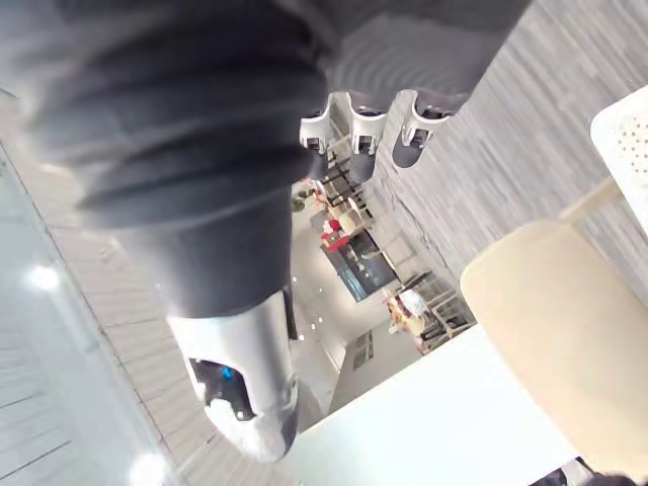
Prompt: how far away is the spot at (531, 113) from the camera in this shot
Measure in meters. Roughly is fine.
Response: 1.06 m

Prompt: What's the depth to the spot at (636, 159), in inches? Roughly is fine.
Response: 13 in

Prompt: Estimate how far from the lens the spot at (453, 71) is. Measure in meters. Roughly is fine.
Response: 0.10 m

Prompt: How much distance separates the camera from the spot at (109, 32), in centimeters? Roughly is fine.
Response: 3 cm

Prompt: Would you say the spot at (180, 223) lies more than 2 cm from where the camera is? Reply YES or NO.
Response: YES

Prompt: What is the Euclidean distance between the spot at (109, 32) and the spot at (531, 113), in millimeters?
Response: 1364 mm

